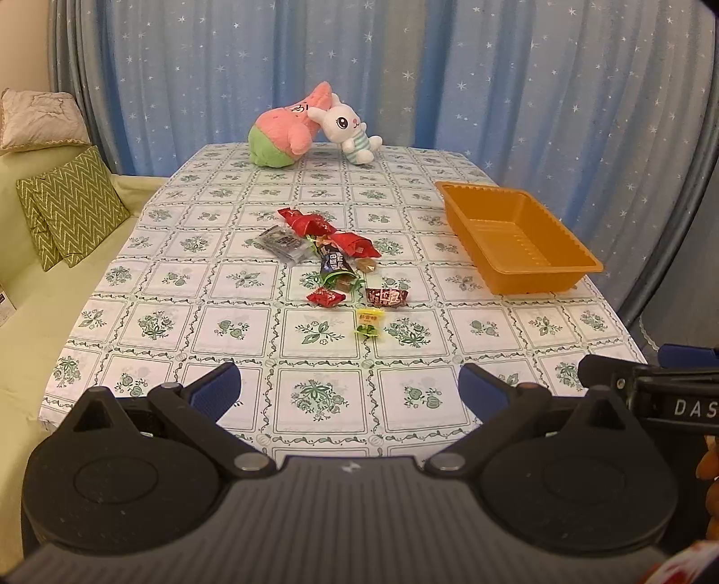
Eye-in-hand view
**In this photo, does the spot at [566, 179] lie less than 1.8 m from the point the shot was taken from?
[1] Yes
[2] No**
1

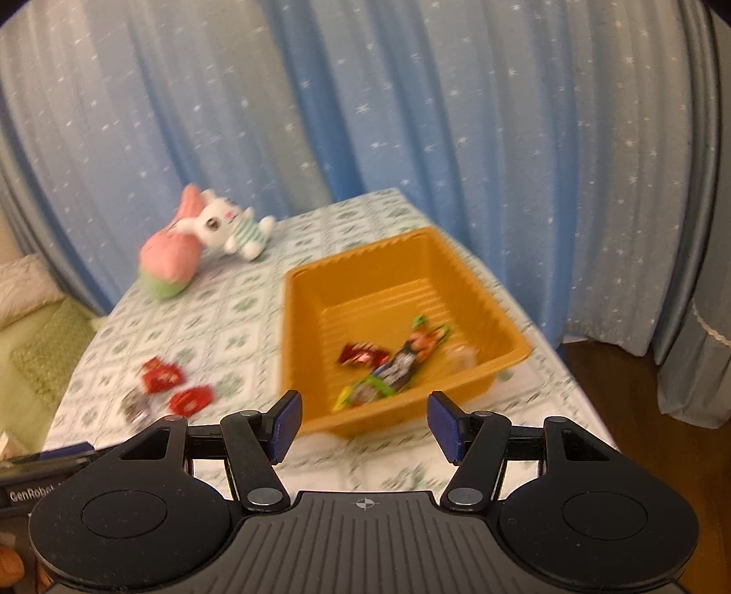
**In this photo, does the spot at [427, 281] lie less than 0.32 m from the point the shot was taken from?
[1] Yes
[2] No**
2

